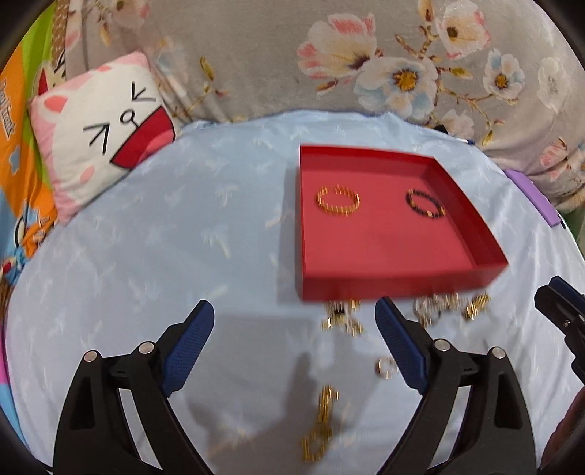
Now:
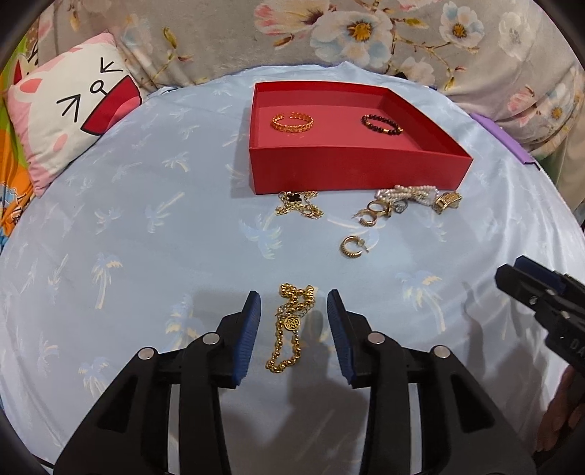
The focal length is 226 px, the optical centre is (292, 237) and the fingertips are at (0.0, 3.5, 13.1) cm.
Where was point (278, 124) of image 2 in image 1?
[324, 202]
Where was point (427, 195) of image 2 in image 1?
[459, 303]
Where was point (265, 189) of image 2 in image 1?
[312, 297]
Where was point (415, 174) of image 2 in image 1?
[453, 279]
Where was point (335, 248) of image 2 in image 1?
[370, 367]
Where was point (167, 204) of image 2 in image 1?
[208, 295]
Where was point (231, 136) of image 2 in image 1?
[274, 211]
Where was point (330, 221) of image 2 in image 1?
[369, 339]
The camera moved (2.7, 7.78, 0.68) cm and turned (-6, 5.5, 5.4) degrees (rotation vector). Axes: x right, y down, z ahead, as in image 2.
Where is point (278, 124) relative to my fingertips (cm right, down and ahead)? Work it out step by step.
In image 1: (324, 202)
Lens distortion: too large to triangulate
Depth: about 27.6 cm
Right of the camera: about -1.9 cm
Down from the camera: about -15.3 cm
From the fingertips = (right, down, depth) - fingertips = (-1.9, -15.3, 27.6) - (0.0, 3.5, 13.1) = (-1.9, -18.8, 14.5) cm
Between the fingers? no
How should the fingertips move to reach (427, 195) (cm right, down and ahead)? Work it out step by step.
In image 1: (459, 303)
Lens distortion: too large to triangulate
Depth: about 19.7 cm
Right of the camera: about 13.7 cm
Down from the camera: about -4.3 cm
From the fingertips = (right, down, depth) - fingertips = (13.7, -4.3, 19.7) - (0.0, 3.5, 13.1) = (13.7, -7.8, 6.6) cm
Between the fingers? no
